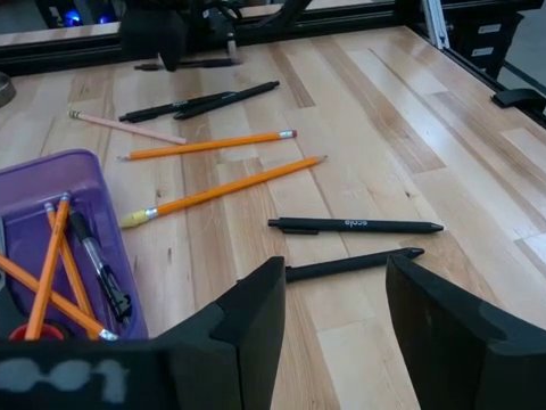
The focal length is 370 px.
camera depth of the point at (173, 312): 271mm
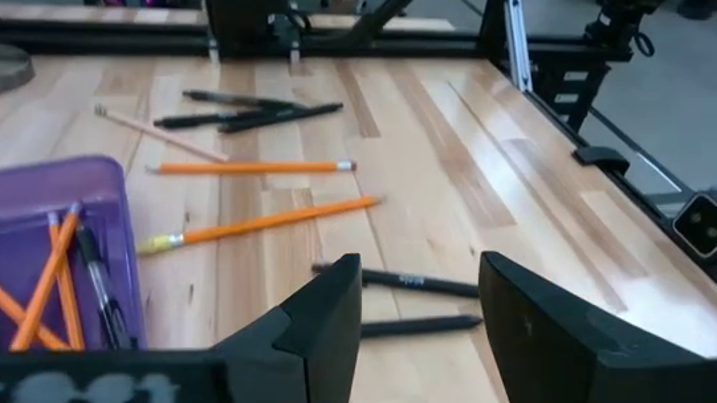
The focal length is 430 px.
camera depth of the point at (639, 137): 2341mm
